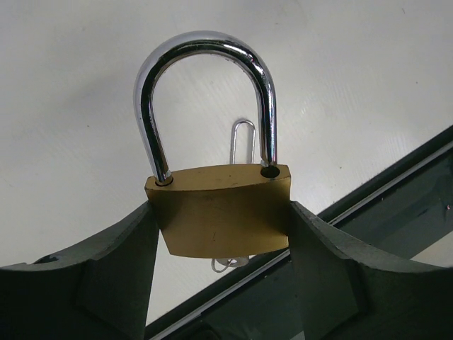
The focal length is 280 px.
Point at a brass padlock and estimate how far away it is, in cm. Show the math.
Location: (219, 212)
Opposite edges: (147, 153), (276, 136)
Size in the image = sqrt((276 - 147)**2 + (153 - 136)**2) = 130 px
True size ~ 5.5 cm
Depth = focal length * true size / size in the image = 280 * 5.5 / 130 = 11.8 cm
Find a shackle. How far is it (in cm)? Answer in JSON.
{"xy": [185, 45], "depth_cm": 9.1}
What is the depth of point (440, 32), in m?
0.32
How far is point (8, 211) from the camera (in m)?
0.27
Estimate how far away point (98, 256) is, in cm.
7.6
